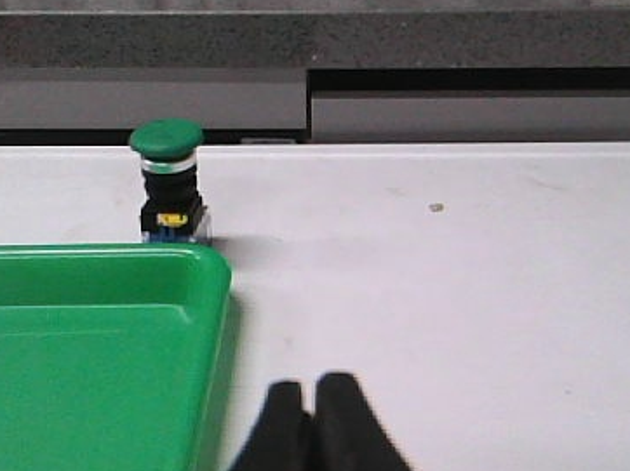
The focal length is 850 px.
Operator: How far do the arm's fingertips sit from the green button?
a: 0.337m
b: 0.220m
Robot: a
